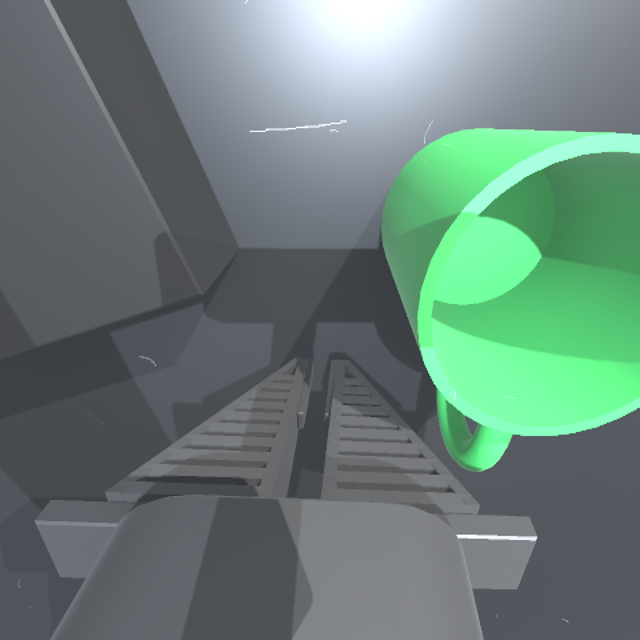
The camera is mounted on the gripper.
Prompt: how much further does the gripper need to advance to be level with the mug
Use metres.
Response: 0.007 meters

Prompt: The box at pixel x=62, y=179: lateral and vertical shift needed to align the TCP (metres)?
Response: left by 0.058 meters and up by 0.074 meters

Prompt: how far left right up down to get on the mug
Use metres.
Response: right by 0.088 meters and up by 0.034 meters

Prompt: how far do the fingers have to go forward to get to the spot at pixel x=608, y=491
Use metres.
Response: 0.027 meters

